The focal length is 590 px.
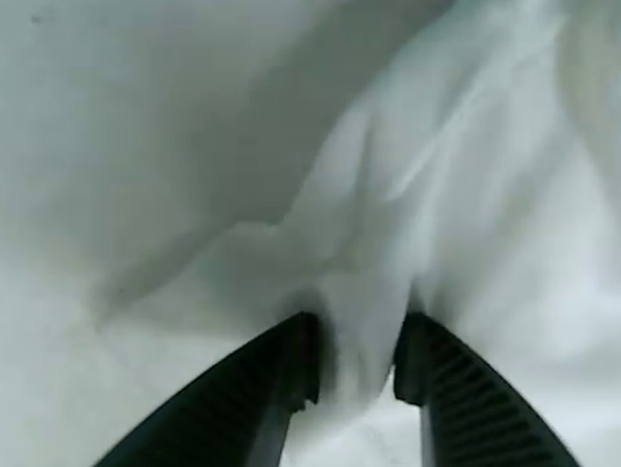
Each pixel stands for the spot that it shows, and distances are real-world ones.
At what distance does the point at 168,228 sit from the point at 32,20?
41 millimetres

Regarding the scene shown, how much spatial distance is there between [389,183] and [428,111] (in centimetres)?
1.7

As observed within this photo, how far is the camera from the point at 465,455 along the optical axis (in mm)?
89

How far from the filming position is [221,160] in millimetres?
110

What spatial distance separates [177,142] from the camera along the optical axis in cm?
10.8

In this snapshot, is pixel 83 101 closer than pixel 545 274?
Yes

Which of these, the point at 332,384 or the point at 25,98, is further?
the point at 332,384

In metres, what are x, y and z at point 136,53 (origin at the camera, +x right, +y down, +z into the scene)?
(-0.028, -0.029, 0.102)

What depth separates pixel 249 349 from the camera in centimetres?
12.0

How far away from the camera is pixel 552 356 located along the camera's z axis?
0.14 metres

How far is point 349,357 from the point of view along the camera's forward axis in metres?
0.13

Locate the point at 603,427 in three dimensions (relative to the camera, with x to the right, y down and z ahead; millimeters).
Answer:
(75, 50, 147)

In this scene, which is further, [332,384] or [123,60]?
[332,384]

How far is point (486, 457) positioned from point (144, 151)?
7.8 cm

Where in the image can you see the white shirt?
[552,179]

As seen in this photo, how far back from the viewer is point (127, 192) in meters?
0.11

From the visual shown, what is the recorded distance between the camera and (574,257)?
13.2 centimetres

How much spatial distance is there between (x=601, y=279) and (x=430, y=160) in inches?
1.98
